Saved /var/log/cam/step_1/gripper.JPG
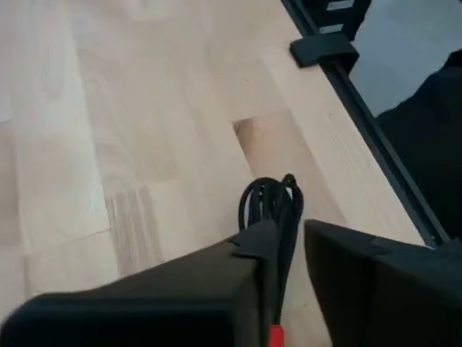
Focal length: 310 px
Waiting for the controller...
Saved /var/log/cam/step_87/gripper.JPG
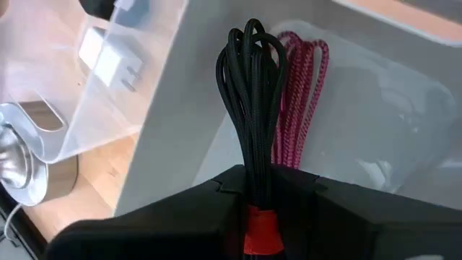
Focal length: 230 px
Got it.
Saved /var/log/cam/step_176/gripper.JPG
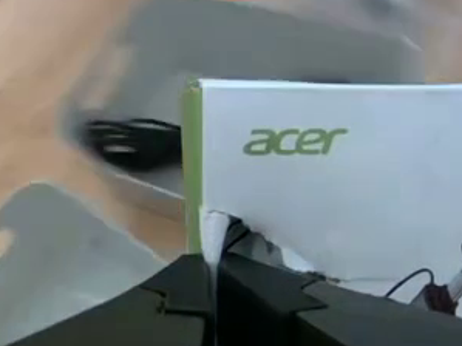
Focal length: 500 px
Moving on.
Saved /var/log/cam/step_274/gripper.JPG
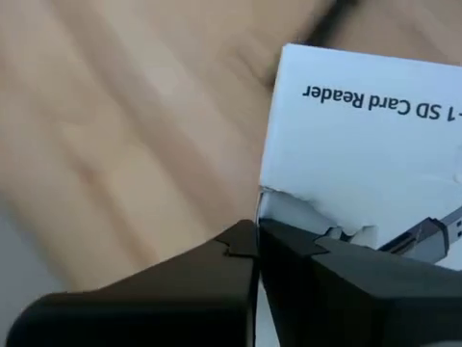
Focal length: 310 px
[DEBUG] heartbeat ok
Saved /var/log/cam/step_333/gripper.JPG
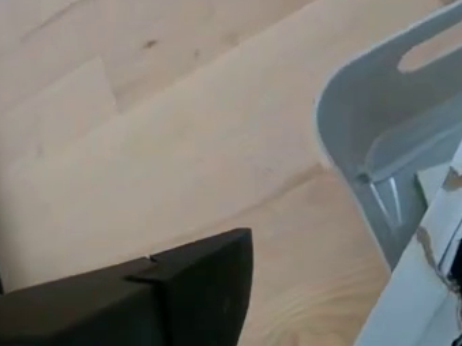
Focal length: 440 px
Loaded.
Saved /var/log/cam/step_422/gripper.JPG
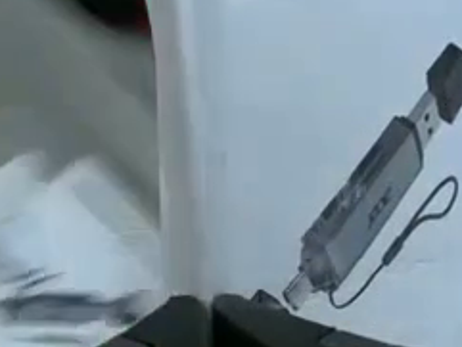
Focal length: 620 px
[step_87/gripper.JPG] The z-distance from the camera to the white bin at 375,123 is 145 mm.
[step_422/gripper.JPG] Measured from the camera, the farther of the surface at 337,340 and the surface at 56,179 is the surface at 56,179.
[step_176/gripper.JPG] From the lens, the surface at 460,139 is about 117 mm away.
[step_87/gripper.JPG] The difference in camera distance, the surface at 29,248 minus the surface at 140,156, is 198 mm.
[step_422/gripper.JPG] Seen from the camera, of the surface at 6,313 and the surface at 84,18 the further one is the surface at 84,18.
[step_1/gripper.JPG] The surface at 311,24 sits 311 mm from the camera.
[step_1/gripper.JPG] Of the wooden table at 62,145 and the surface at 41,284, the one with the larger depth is the wooden table at 62,145.
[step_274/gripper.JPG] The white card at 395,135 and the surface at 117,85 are 159 mm apart.
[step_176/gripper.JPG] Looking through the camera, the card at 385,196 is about 115 mm away.
